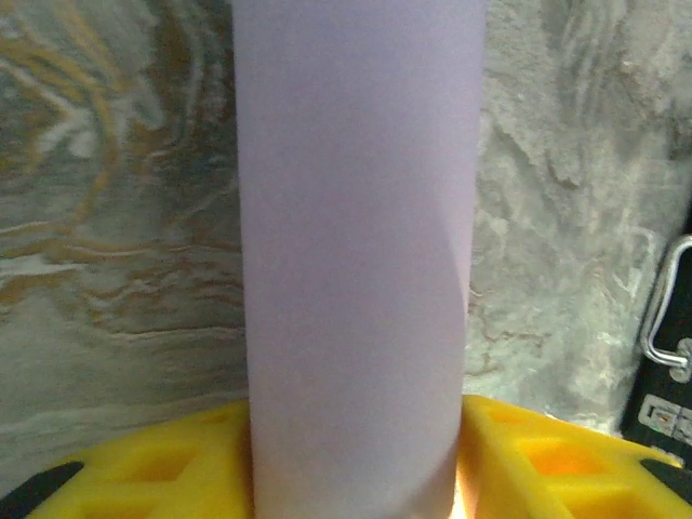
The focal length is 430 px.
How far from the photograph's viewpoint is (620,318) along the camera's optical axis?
298 mm

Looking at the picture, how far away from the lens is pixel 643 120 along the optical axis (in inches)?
9.18

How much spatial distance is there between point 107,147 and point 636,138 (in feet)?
0.856

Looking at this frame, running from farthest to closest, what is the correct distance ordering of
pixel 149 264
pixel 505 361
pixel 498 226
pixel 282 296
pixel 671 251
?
pixel 671 251
pixel 505 361
pixel 498 226
pixel 149 264
pixel 282 296

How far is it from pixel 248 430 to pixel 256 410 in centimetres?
1.2

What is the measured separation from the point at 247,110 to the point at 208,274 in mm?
42

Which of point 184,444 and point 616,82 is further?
point 616,82

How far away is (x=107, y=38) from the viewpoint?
0.068 metres

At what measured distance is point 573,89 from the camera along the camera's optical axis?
173mm

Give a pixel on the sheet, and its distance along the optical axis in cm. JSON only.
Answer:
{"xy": [357, 239], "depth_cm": 5.8}

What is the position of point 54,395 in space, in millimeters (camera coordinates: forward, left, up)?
(76, 54, -25)

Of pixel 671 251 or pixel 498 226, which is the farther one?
pixel 671 251

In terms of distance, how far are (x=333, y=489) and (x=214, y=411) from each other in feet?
0.098

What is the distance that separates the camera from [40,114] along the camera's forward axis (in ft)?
0.214

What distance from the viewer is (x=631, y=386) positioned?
370mm

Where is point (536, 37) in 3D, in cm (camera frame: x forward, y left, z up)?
(14.7, -6.5, 7.8)

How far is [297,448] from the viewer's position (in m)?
0.066

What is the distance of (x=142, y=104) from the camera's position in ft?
0.243
